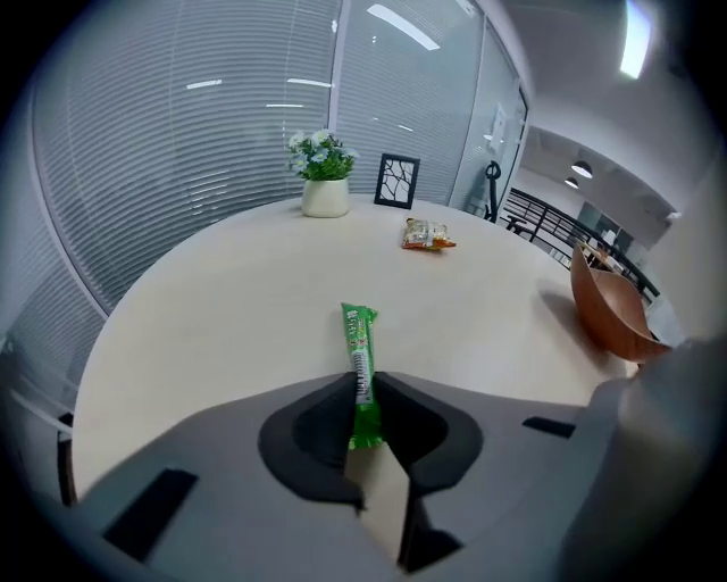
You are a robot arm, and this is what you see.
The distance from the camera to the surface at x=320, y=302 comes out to 15.7 centimetres.
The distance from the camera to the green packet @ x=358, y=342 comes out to 12.2 centimetres.
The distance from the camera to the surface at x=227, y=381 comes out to 9.2 centimetres.
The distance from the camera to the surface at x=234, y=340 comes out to 11.6 centimetres.
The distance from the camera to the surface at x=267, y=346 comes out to 11.8 centimetres.
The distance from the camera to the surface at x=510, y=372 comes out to 11.0 centimetres.
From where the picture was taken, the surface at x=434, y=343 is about 13.2 centimetres away.
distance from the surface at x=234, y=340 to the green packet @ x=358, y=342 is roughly 10.0 centimetres
